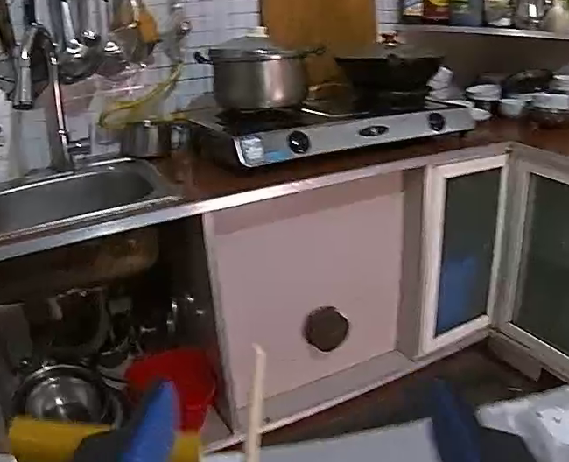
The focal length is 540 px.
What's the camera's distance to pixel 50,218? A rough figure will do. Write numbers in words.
three feet
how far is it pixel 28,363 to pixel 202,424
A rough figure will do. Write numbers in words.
two feet
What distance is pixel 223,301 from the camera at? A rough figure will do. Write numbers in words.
four feet
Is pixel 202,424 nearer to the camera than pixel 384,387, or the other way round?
pixel 202,424
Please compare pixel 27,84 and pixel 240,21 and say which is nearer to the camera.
pixel 27,84
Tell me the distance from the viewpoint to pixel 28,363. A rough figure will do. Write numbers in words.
five feet
